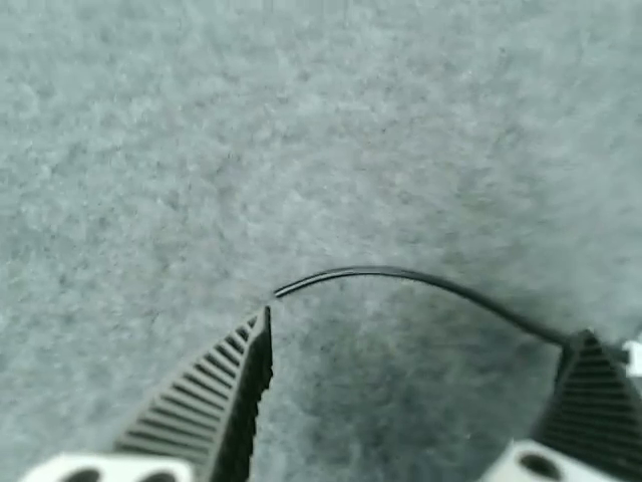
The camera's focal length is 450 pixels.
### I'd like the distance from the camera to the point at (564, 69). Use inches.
8.7 inches

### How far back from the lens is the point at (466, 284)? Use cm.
17.6 centimeters

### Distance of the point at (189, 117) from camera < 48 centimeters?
Yes

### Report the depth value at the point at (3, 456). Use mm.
157 millimeters

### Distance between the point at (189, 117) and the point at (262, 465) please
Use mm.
157 millimeters

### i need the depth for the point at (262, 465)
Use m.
0.151 meters

